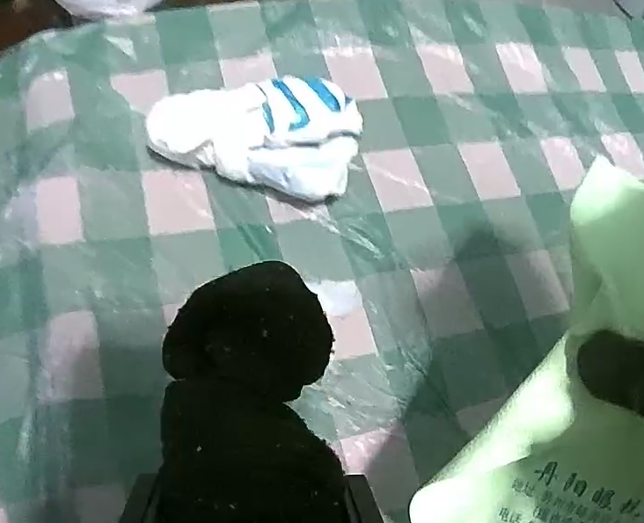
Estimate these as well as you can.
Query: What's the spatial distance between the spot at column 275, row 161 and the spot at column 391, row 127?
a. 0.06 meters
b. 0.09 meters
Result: b
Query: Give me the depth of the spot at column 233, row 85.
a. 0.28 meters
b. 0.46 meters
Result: a
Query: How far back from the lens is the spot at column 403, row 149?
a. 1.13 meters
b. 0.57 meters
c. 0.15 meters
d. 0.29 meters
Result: d
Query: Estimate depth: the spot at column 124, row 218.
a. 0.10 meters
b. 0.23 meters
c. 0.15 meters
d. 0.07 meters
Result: b
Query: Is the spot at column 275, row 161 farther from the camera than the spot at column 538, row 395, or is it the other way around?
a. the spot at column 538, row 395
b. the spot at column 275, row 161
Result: b
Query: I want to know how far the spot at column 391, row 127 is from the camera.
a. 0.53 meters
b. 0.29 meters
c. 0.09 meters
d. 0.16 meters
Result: b
